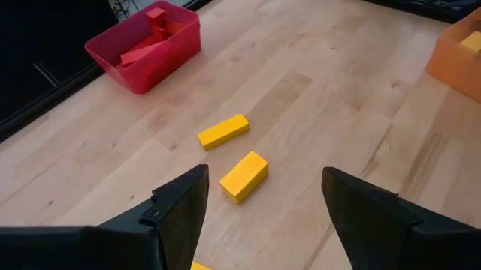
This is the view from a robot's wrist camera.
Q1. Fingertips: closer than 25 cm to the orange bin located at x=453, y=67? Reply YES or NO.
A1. NO

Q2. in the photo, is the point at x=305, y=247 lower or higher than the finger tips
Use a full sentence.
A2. In the photo, the point at x=305, y=247 appears lower than the finger tips.

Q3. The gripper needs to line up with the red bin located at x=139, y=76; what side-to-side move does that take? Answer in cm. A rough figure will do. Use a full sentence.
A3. To line the gripper up with the red bin located at x=139, y=76, it needs to move 19 cm to the left.

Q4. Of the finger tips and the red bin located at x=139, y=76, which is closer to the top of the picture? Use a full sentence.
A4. The red bin located at x=139, y=76 is nearer the top of the picture than the finger tips.

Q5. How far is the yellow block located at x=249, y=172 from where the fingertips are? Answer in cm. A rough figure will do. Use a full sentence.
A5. The separation between the fingertips and the yellow block located at x=249, y=172 measures 20 cm.

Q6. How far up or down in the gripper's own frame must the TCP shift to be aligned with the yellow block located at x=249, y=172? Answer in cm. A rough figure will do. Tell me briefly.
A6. Move the gripper 9 cm down.

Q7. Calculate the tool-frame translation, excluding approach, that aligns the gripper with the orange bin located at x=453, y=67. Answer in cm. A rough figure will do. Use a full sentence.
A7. It's 31 cm to the right and 3 cm up in the gripper's frame.

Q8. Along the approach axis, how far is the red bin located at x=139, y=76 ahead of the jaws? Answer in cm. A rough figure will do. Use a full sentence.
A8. Along where the gripper points, the separation between its tips and the red bin located at x=139, y=76 is 32 cm.

